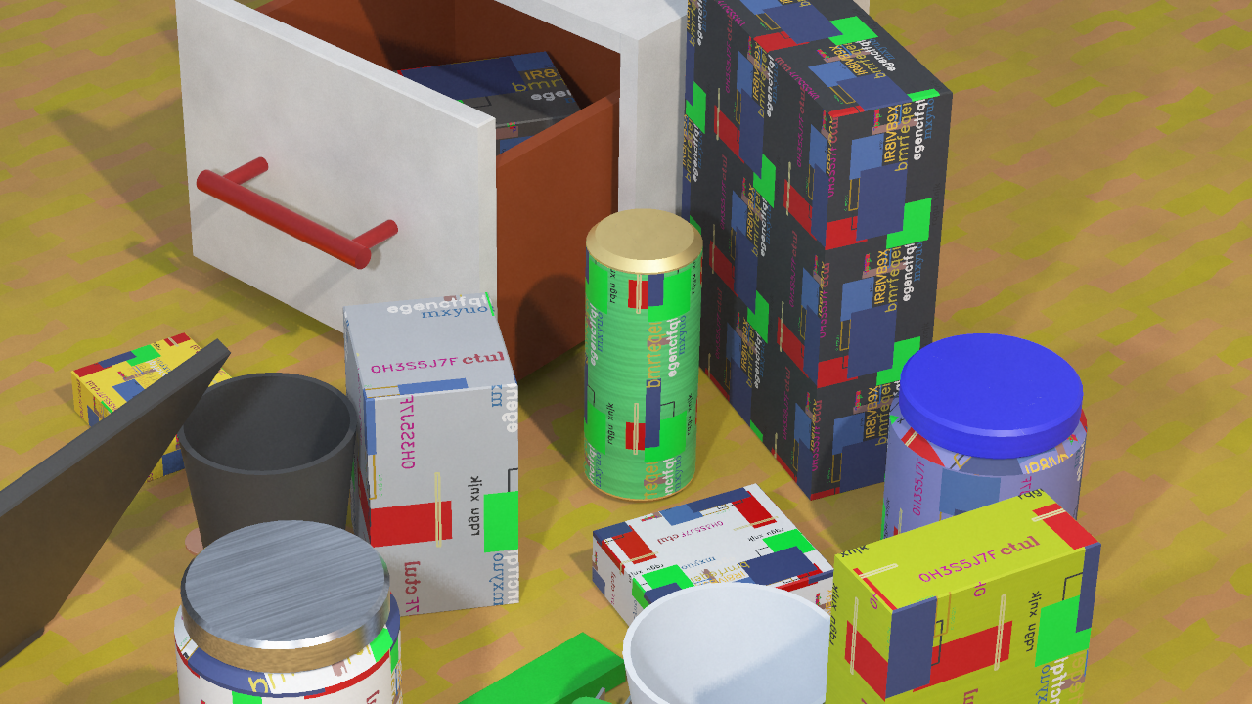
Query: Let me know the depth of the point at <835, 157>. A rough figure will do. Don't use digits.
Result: one hundred forty centimetres
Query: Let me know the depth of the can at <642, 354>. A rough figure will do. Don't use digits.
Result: one hundred forty-five centimetres
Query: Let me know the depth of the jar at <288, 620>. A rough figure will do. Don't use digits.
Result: one hundred seventeen centimetres
